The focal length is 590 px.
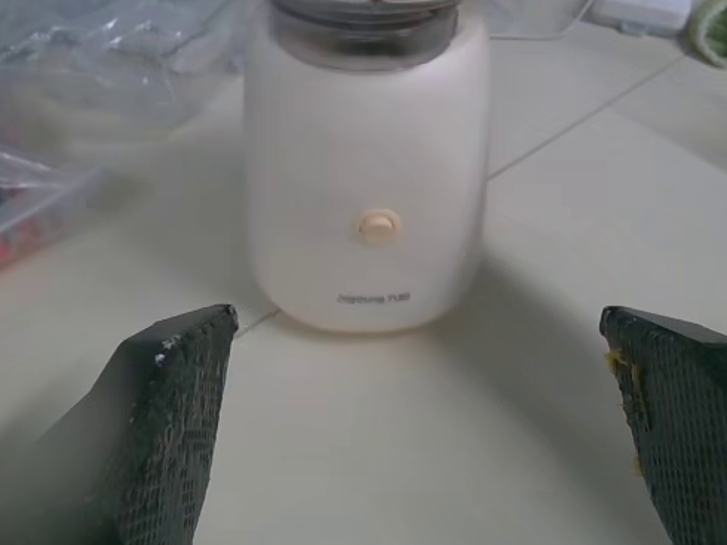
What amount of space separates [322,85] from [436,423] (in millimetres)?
168

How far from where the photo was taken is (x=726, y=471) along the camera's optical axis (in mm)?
68

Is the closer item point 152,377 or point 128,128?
point 152,377

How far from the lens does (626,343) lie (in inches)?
3.62

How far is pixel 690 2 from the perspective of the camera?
1.834 feet

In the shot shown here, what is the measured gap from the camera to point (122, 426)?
0.06 metres

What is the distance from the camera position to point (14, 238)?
34.8 cm

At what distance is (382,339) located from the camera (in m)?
0.33

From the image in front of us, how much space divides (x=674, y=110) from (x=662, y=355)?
18.88 inches

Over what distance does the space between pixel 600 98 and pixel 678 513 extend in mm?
479

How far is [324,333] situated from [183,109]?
24.2cm

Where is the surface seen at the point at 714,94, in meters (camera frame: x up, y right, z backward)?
(0.155, 0.305, -0.502)

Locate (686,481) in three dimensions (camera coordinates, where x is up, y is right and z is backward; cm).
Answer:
(-2.8, 4.3, -7.6)

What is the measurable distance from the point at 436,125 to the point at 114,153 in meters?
0.28

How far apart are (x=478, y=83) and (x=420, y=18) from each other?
0.04 metres

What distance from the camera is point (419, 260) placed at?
289 mm

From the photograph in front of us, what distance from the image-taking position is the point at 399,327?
0.32 metres

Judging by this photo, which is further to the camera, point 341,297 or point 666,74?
point 666,74

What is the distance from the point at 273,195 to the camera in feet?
0.92

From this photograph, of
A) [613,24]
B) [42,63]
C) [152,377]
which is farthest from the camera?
[613,24]

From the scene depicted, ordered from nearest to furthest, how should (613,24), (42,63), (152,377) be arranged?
(152,377) < (42,63) < (613,24)

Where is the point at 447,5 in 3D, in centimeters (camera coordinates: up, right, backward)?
(10.4, 3.2, -22.7)
